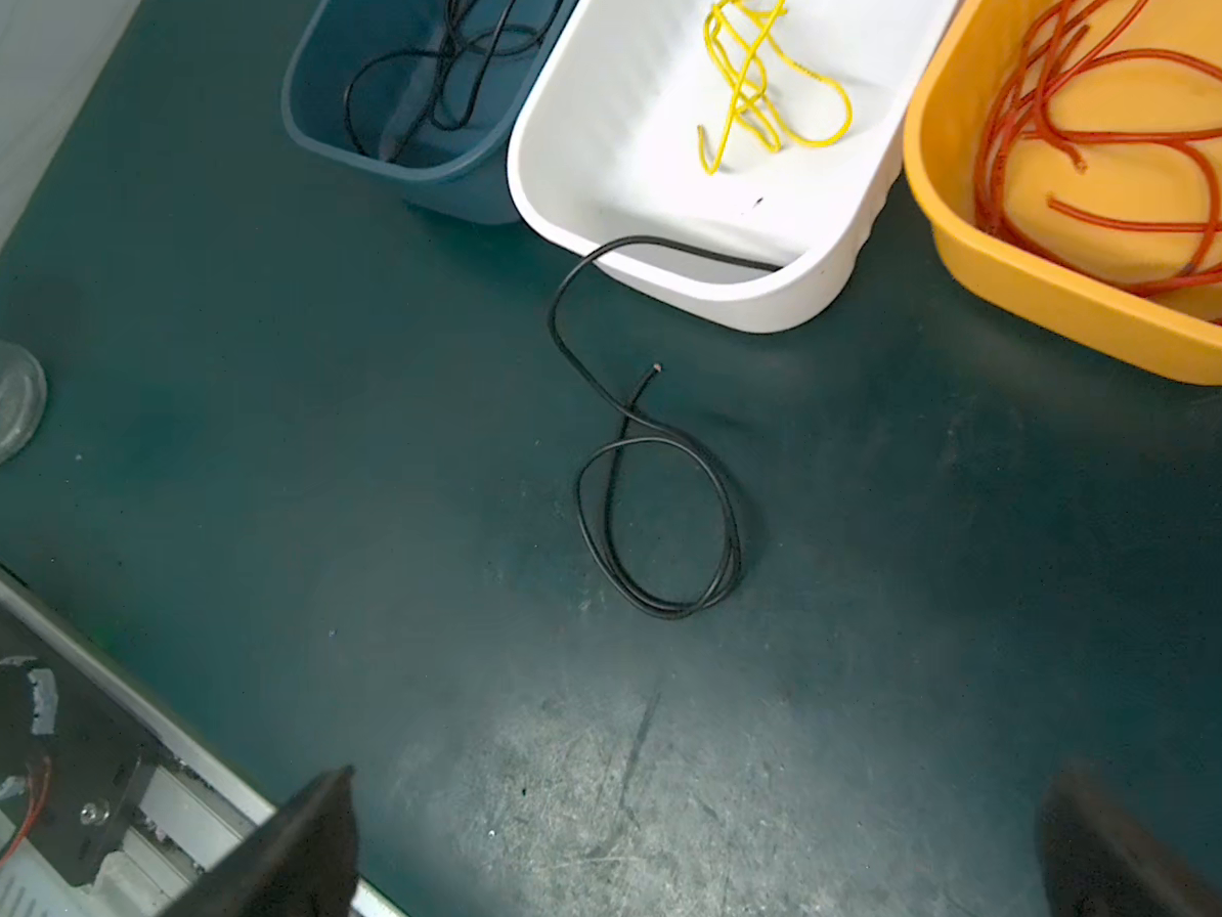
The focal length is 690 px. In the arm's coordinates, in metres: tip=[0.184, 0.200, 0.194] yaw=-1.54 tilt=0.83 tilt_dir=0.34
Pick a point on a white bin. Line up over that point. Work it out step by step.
White bin: at (606, 175)
Going straight down, the gripper lands at: (846, 709)
Gap right in the image ≈ -0.104 m
Gap up in the image ≈ 0.240 m
Image right, in the arm's axes = (cos(yaw), sin(yaw)) = (cos(-1.54), sin(-1.54)) = (0.031, -1.000)
Image up, in the arm's axes = (-sin(yaw), cos(yaw)) = (1.000, 0.031)
Move = gap right * image right + gap up * image up = -0.104 * (0.031, -1.000) + 0.240 * (1.000, 0.031) = (0.237, 0.111) m
Target = tip + move = (0.184, 0.200) + (0.237, 0.111) = (0.421, 0.311) m
Distance to move = sqrt(0.237^2 + 0.111^2) = 0.262 m
Lined up before the move (within 0.02 m)? 0.262 >= 0.02, so no
